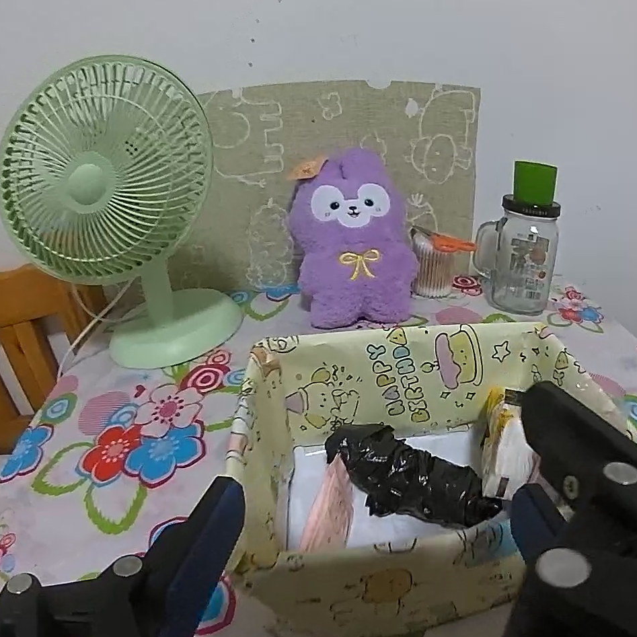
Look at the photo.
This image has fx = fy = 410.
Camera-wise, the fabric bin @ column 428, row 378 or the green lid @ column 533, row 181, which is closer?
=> the fabric bin
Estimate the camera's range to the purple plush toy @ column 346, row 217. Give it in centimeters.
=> 43.8 centimeters
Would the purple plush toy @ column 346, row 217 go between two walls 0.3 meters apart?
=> yes
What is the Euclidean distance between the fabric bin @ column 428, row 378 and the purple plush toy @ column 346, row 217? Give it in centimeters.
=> 25.1 centimeters
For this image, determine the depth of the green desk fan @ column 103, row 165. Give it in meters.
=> 0.248 meters
